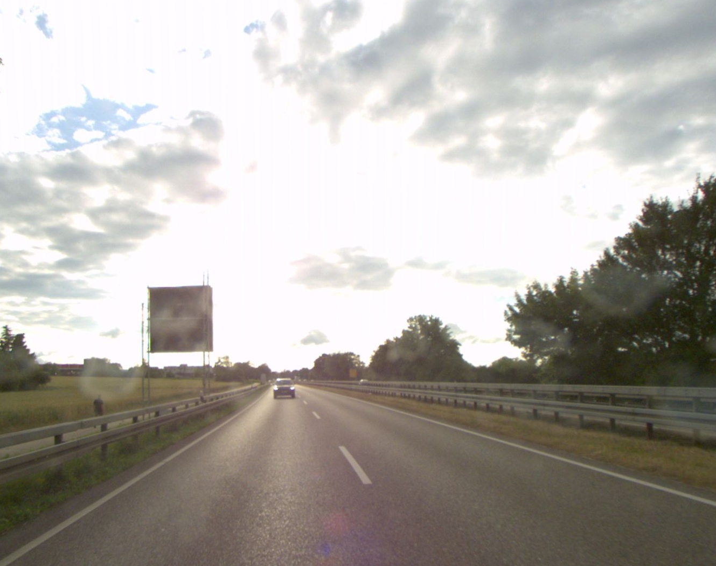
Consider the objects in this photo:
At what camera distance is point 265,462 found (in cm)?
909

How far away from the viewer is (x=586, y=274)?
131 ft

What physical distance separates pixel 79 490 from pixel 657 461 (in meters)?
10.1

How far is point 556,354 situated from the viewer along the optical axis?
43006 millimetres

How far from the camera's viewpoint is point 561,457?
9.24 meters

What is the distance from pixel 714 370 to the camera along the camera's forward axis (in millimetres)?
26426

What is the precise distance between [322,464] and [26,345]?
75.1 m

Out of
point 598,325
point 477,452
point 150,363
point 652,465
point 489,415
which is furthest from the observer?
point 598,325

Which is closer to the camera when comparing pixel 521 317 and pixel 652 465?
pixel 652 465

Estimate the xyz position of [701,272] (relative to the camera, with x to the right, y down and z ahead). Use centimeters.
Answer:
(1534, -14, 2517)

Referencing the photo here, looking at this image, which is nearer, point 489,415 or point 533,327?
point 489,415

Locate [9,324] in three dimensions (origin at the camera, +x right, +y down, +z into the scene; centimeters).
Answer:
(-5146, 564, 6631)

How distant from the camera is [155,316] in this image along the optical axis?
26.4 metres

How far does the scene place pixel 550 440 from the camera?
1172 centimetres

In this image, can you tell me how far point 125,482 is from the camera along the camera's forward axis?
732 centimetres

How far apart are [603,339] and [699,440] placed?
25.0 m

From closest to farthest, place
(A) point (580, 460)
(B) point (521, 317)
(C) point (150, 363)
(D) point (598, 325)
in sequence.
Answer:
(A) point (580, 460), (C) point (150, 363), (D) point (598, 325), (B) point (521, 317)

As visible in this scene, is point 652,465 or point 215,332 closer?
point 652,465

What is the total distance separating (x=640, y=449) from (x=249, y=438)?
921 centimetres

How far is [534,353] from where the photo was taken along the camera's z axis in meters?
40.9

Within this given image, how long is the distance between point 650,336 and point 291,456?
25045 mm

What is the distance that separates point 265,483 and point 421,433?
721 centimetres

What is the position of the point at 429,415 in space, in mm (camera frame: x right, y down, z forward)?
(2575, 5012, 18343)
